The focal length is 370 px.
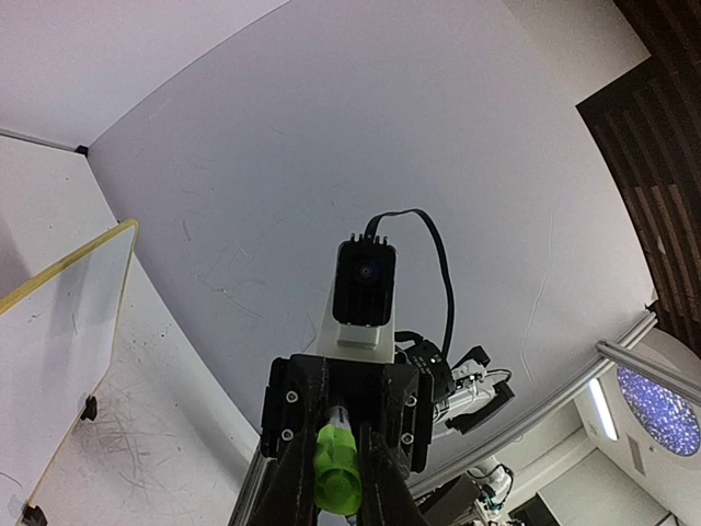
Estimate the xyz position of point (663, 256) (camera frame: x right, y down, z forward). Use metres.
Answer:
(2.045, 0.006, 1.756)

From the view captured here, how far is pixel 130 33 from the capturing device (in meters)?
0.481

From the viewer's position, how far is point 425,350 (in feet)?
0.975

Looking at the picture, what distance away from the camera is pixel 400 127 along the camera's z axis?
0.685m

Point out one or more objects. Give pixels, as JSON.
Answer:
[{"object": "dark slatted ceiling", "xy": [657, 132]}]

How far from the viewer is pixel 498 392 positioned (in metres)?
0.443

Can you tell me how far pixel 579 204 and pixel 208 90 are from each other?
81.3 cm

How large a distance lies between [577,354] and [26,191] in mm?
1098

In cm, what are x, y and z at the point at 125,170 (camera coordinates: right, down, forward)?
(-45.8, -18.2, 68.9)

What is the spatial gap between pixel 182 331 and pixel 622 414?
4248 millimetres

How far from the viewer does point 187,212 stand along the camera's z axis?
0.699 metres

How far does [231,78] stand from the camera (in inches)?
26.97

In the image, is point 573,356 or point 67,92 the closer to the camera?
point 67,92

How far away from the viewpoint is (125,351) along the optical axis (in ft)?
1.592

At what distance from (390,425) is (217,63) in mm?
758

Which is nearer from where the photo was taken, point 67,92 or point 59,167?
point 67,92

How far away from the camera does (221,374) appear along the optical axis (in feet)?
2.300

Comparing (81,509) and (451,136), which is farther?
(451,136)
